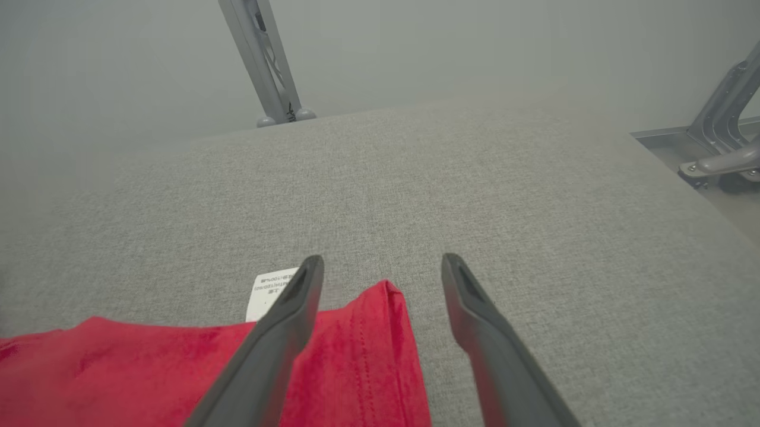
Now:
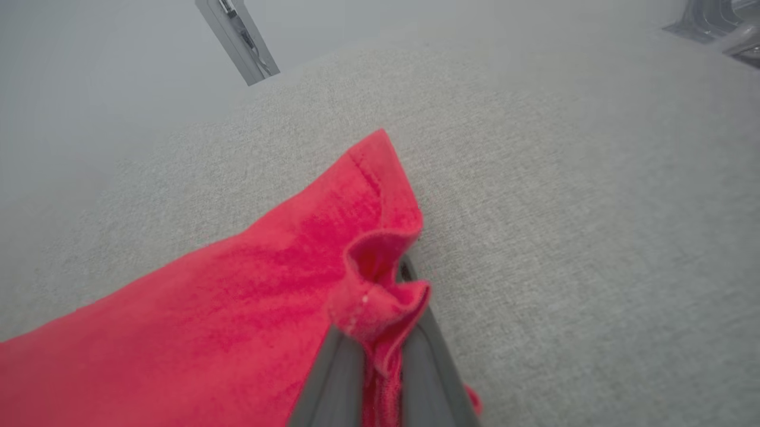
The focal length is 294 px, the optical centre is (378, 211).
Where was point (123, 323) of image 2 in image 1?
out of view
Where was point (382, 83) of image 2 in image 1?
[431, 215]
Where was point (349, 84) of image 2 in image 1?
[391, 200]
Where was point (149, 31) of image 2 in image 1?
[163, 19]
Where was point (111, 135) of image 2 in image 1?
[95, 116]
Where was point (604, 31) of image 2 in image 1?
[675, 217]
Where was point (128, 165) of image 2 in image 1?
[108, 220]
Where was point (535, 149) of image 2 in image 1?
[609, 406]
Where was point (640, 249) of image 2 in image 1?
out of view
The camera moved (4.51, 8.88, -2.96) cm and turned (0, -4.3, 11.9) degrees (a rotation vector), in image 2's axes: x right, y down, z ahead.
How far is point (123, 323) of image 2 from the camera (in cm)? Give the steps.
Same point in image 1: out of view, so can't triangulate
Depth by eye ≈ 12.1 cm
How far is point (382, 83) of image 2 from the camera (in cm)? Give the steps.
Same point in image 1: (431, 215)
Lens distortion: small
Without the rotation = (431, 215) rotated by (0, 4.3, -11.9) degrees = (454, 202)
Shift in y = 202 - 83 = 119 px
Pixels from centre = 202 - 211 = -9 px
Depth = (focal length · move down - pixels from centre · move ahead) / shift = (294 · 8.88 - (-9) · (-2.96)) / 119 = (2610.72 - 26.64) / 119 = 2584.08 / 119 = 21.7 cm
